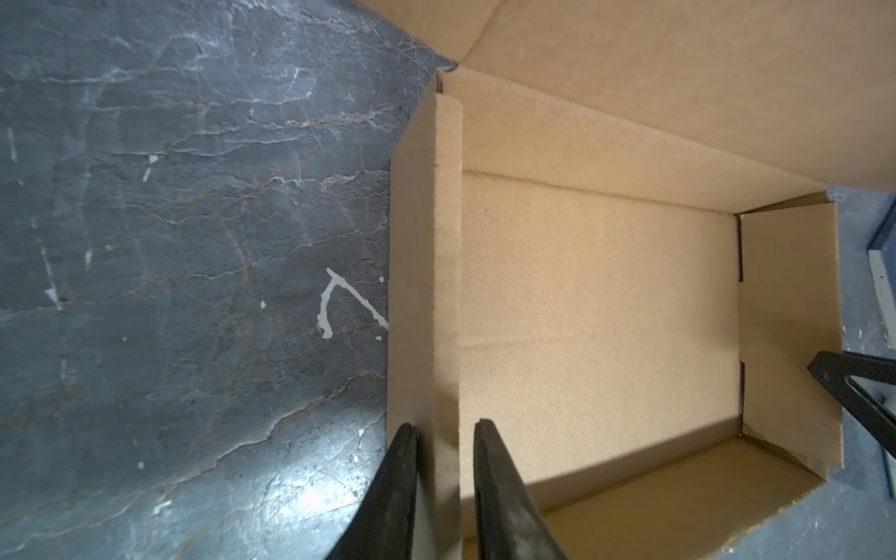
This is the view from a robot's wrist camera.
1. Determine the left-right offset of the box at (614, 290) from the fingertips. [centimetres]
9.9 right
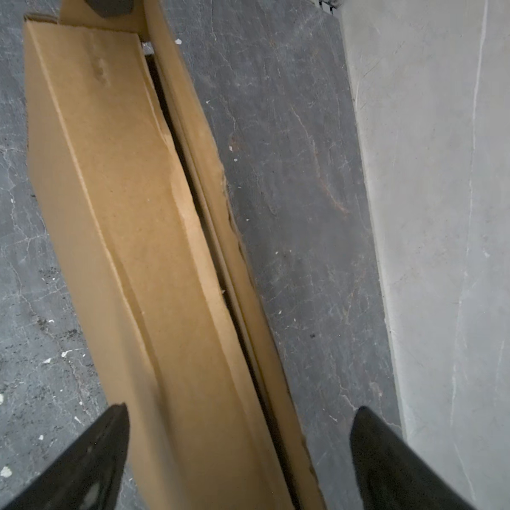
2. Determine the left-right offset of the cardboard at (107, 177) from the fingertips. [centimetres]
5.5 left
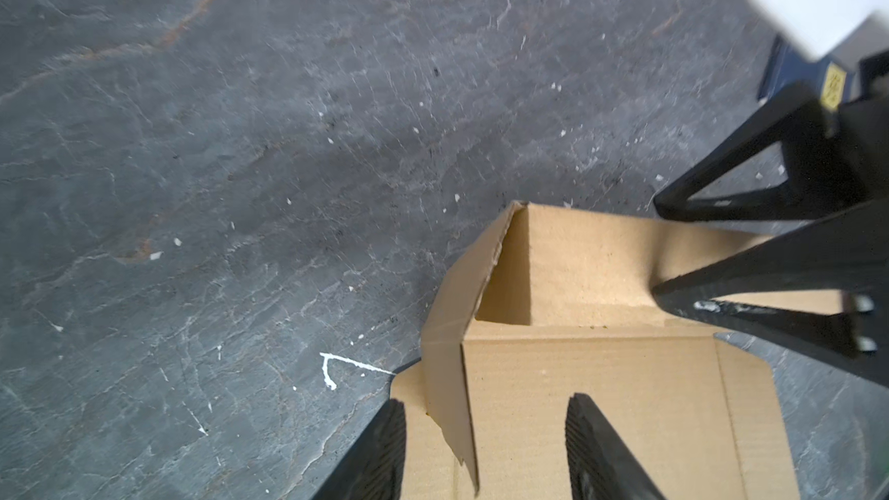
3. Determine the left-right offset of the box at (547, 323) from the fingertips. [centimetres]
2.5 right
